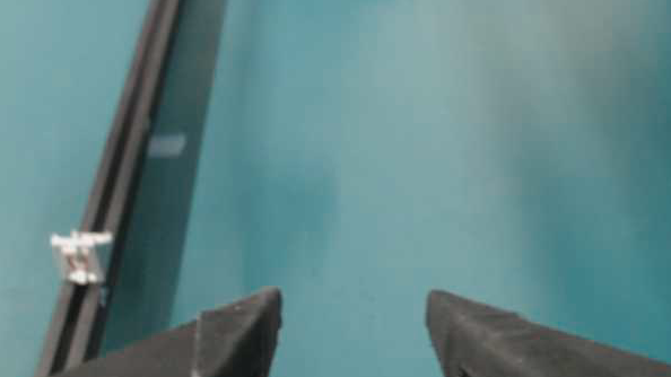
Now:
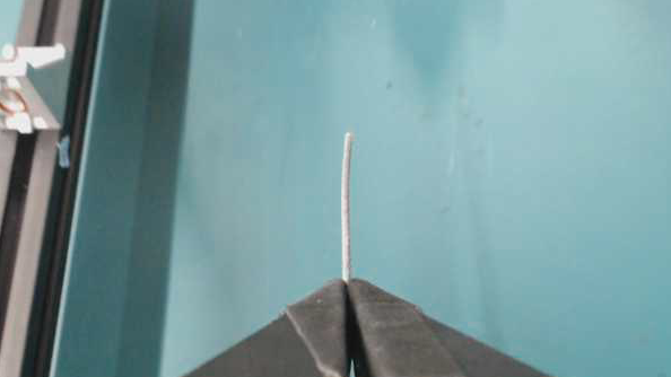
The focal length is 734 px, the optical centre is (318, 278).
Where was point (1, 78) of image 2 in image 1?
[78, 247]
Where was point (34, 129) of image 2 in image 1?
[87, 281]
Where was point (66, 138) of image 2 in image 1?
[106, 287]
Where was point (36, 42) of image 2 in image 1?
[93, 231]
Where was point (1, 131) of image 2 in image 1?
[66, 282]
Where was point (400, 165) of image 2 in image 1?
[320, 325]
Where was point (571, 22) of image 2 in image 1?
[435, 244]
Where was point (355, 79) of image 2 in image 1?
[294, 271]
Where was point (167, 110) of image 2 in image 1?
[167, 282]
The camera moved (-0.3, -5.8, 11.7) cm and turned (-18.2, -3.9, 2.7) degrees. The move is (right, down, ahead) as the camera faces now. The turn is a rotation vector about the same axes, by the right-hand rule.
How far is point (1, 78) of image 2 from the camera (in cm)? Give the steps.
In image 1: (78, 247)
Lens distortion: small
Without the rotation = (78, 247) rotated by (18.2, 3.9, -2.7) degrees = (112, 16)
Shift in x = 112 − 1 = 111 px
Pixels from centre = 112 − 318 = -206 px
Depth = (focal length × move right − pixels from centre × move ahead) / shift = (734 × (-0.3) − (-206) × 11.7) / 111 = (-220.2 − (-2410.2)) / 111 = 2190 / 111 = 19.7 cm
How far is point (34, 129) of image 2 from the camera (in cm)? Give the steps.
In image 1: (87, 281)
Lens distortion: small
Without the rotation = (87, 281) rotated by (18.2, 3.9, -2.7) degrees = (126, 53)
Shift in x = 126 − 34 = 92 px
Pixels from centre = 126 − 318 = -192 px
Depth = (focal length × move right − pixels from centre × move ahead) / shift = (734 × (-0.3) − (-192) × 11.7) / 92 = (-220.2 − (-2246.4)) / 92 = 2026.2 / 92 = 22.0 cm
